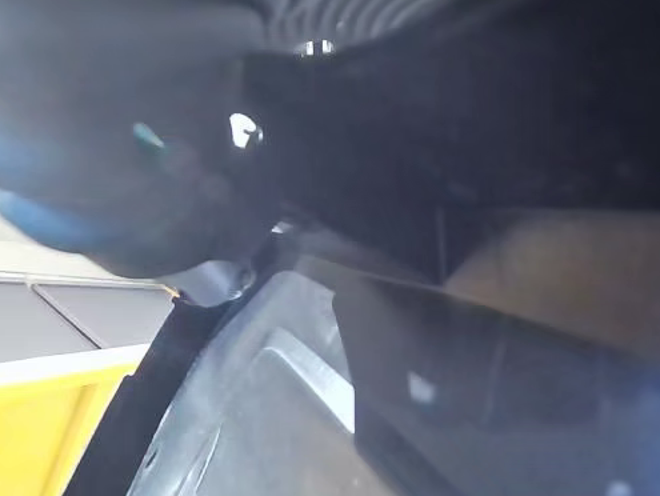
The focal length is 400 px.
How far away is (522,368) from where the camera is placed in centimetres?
7.9

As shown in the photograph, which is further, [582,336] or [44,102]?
[582,336]

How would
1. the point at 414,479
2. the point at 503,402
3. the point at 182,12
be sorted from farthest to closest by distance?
the point at 414,479 → the point at 503,402 → the point at 182,12

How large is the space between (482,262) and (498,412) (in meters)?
0.031

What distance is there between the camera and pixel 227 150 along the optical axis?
0.067m

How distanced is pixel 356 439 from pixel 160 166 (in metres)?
0.082

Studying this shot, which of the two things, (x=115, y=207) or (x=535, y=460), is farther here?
(x=535, y=460)

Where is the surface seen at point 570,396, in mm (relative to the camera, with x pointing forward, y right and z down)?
(78, 45, 28)

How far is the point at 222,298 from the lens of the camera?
9.0 centimetres

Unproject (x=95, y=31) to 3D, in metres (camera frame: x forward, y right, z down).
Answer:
(0.042, -0.026, -0.024)

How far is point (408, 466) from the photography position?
3.98 inches

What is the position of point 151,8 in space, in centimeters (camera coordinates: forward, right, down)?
(4.3, -2.0, -2.6)

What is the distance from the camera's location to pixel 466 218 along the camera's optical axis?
94 millimetres

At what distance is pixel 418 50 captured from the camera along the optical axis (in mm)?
86

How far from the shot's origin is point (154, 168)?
61 millimetres

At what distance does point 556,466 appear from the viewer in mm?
99

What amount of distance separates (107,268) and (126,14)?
0.048m

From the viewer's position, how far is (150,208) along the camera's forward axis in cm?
6.6

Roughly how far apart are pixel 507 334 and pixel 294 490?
67 millimetres

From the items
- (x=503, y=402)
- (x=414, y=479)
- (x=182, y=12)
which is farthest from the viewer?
(x=414, y=479)

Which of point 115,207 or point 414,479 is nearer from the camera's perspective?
point 115,207

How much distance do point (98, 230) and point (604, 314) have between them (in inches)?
3.76
